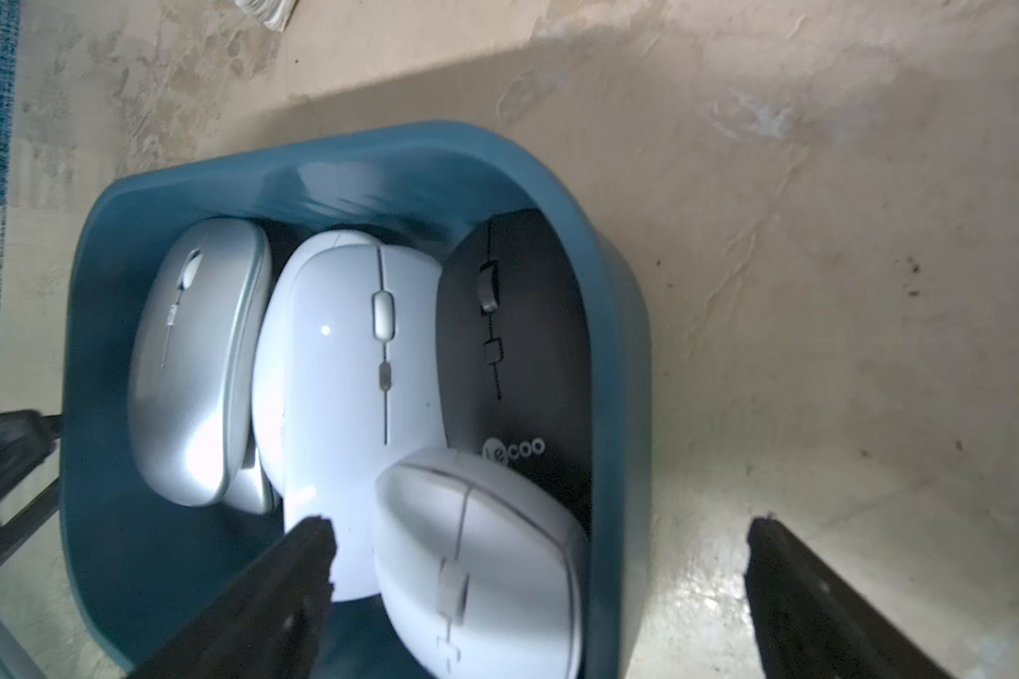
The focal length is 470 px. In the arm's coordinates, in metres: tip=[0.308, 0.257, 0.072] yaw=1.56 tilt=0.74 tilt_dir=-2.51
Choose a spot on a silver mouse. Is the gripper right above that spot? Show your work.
Silver mouse: at (199, 362)
Where the gripper would land: (633, 475)
Offset right in the picture ~ -0.140 m
Offset up in the picture ~ 0.030 m
Picture right, in the arm's axes = (cos(yaw), sin(yaw)) = (cos(1.56), sin(1.56)) = (0.011, 1.000)
Picture up, in the arm's axes = (-sin(yaw), cos(yaw)) = (-1.000, 0.011)
Move = offset right * picture right + offset up * picture up = -0.140 * (0.011, 1.000) + 0.030 * (-1.000, 0.011) = (-0.032, -0.140) m
Target = tip + move = (0.308, 0.257) + (-0.032, -0.140) = (0.276, 0.117) m
Length of the move = sqrt((-0.032)**2 + (-0.140)**2) = 0.144 m
Lined up (within 0.02 m)? 0.144 >= 0.02, so no
